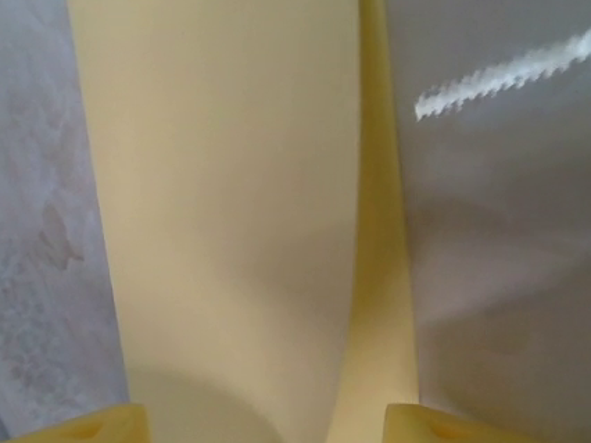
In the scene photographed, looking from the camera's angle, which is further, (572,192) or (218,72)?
(218,72)

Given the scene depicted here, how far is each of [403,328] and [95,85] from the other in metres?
0.104

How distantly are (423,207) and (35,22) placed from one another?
0.134 metres

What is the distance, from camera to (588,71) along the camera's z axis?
6.4 cm

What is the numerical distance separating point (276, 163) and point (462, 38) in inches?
1.72

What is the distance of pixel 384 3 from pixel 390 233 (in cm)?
3.6

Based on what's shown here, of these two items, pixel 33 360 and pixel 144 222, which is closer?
pixel 144 222

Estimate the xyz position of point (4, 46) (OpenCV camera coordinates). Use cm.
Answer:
(-10.1, -6.1, 18.3)

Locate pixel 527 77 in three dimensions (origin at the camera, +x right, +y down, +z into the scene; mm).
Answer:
(29, -18, 69)

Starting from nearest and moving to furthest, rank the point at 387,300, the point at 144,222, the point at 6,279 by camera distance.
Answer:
1. the point at 387,300
2. the point at 144,222
3. the point at 6,279

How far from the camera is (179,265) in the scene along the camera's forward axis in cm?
14.7

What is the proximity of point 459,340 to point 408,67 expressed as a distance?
4.5 cm

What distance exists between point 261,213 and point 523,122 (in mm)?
57

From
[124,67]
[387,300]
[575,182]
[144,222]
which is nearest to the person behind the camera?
[575,182]

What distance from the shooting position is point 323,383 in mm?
120

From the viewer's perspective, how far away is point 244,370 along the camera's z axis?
0.465ft

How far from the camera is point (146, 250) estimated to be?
6.24 inches

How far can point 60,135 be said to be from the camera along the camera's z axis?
17.7 centimetres

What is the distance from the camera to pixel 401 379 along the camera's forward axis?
4.07 inches

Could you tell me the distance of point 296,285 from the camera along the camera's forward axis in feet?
0.376

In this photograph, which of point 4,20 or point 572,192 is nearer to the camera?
point 572,192

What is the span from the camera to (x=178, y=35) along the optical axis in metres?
0.113

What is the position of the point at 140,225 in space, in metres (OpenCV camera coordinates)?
(-0.045, 0.001, 0.155)
